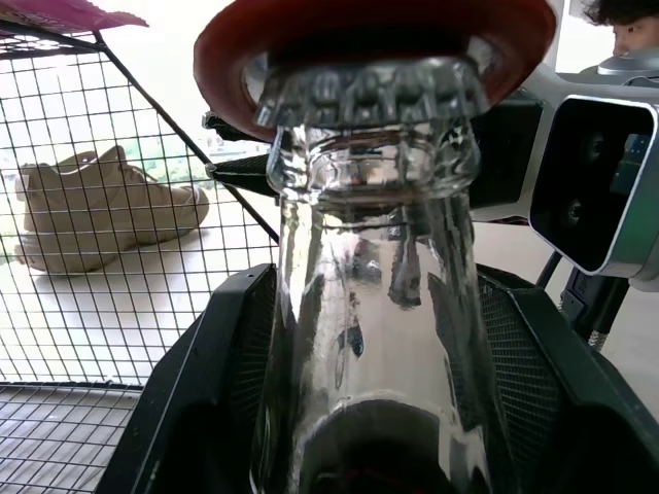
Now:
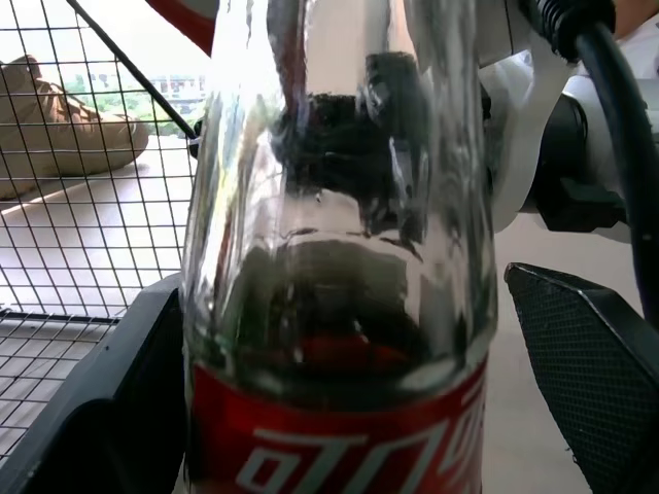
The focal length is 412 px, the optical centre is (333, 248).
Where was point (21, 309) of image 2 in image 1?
[118, 381]
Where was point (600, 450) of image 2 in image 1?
on the gripper
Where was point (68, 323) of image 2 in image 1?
hidden
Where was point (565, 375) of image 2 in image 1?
on the gripper
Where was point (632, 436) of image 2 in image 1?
on the gripper
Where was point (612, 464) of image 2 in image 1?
on the gripper
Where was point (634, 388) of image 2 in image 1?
on the gripper
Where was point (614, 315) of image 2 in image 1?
on the gripper
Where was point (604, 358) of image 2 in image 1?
on the gripper
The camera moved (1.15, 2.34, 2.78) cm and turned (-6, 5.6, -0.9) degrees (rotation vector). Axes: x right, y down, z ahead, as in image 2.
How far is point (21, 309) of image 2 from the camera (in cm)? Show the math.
Same point in image 1: (118, 381)
Lens distortion: too large to triangulate
Depth ≈ 24.0 cm
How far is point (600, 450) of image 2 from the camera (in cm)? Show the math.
Same point in image 1: it moves with the camera, so can't triangulate
Depth ≈ 6.4 cm
